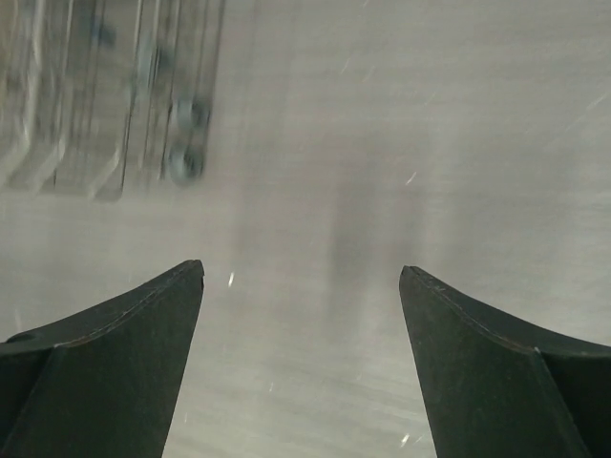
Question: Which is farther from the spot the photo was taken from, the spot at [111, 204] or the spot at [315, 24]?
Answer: spot at [111, 204]

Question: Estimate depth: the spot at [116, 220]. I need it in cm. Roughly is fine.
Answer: 37

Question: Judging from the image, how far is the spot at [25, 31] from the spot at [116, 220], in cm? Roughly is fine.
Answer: 24

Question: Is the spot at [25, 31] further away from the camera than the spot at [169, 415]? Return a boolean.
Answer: True

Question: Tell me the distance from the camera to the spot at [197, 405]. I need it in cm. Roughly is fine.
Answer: 33

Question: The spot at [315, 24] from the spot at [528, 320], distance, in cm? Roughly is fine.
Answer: 28

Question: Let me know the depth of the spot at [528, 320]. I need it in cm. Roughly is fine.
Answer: 25

